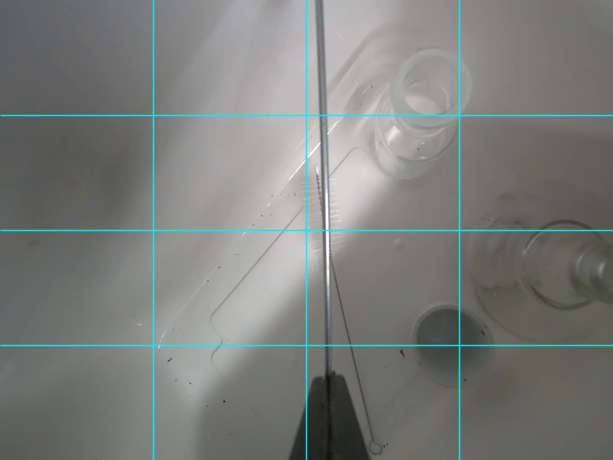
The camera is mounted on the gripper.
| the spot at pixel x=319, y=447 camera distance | 6.5 cm |
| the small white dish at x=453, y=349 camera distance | 19.4 cm |
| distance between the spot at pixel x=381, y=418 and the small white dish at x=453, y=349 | 7.1 cm |
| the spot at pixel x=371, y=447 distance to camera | 20.7 cm |
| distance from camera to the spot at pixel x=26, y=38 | 7.0 cm |
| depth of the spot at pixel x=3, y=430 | 14.9 cm |
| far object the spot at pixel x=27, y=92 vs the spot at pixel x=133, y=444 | the spot at pixel x=133, y=444 |
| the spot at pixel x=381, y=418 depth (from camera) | 20.5 cm |
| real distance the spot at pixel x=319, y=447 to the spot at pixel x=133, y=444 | 17.9 cm |
